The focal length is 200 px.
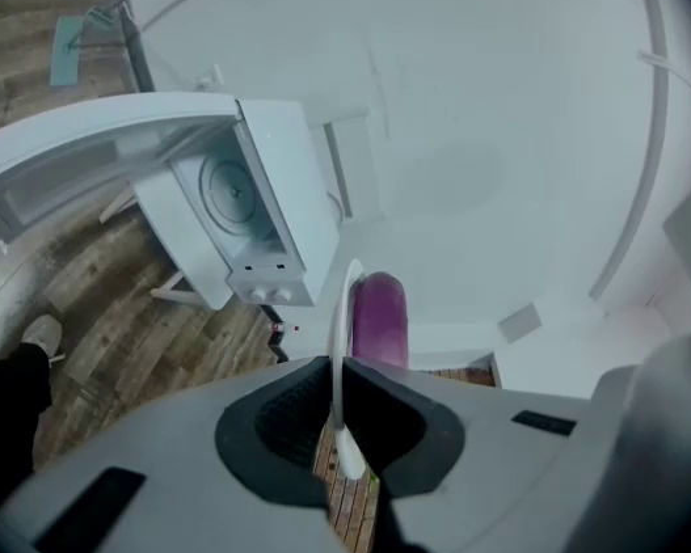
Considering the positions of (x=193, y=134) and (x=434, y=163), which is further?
(x=434, y=163)

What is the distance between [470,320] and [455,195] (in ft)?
2.46

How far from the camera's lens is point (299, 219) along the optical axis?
16.22 inches

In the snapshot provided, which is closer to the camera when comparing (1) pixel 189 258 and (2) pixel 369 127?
(1) pixel 189 258

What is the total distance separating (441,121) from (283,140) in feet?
1.48

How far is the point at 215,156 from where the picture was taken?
1.286 ft

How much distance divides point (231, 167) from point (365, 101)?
1.394 ft

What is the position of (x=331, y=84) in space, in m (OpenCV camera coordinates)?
(-0.031, -0.541, 0.413)

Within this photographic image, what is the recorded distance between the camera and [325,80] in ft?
1.33

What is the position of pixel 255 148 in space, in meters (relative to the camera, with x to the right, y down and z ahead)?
(-0.148, -0.212, 0.269)

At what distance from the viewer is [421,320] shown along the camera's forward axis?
1.07 metres

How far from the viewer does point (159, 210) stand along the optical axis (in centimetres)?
30.9

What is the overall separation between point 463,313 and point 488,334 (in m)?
0.22

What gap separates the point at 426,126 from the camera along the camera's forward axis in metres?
0.46

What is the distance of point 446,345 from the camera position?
1.01 metres

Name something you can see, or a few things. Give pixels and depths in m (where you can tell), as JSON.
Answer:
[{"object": "eggplant", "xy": [379, 316]}, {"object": "microwave", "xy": [252, 210], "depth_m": 0.542}]

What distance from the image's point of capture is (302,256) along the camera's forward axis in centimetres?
42.2

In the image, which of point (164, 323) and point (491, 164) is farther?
point (164, 323)
